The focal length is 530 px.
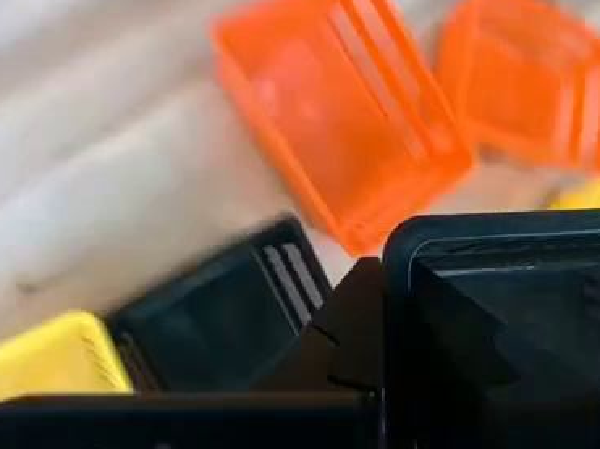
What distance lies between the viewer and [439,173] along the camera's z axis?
34.3 centimetres

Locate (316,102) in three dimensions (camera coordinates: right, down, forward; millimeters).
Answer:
(11, -81, 350)

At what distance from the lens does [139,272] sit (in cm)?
31.0

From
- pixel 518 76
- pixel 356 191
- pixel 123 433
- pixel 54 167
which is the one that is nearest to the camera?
pixel 123 433

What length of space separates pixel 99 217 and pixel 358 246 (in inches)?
5.68

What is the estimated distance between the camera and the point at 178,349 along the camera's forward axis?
314 mm

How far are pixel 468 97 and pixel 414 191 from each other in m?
0.109

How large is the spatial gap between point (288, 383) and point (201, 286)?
266 mm

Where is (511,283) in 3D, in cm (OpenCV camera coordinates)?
(5.3, 1.5, 13.0)

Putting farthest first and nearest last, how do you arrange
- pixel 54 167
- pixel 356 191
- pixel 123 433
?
pixel 356 191, pixel 54 167, pixel 123 433

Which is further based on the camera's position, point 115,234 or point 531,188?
point 531,188

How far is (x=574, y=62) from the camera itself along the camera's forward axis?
0.416 meters

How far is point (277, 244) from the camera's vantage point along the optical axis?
1.039 ft

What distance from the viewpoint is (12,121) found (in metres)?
0.288

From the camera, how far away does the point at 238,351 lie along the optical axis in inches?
12.88

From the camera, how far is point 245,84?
0.288m

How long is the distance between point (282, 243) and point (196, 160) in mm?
72

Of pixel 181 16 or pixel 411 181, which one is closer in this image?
pixel 181 16

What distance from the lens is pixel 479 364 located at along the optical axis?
0.207 ft

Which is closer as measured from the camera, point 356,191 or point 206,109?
point 206,109

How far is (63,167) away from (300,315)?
159mm

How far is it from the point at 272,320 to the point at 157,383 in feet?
0.243

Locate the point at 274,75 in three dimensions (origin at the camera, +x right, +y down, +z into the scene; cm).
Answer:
(-1.6, -9.6, 34.0)
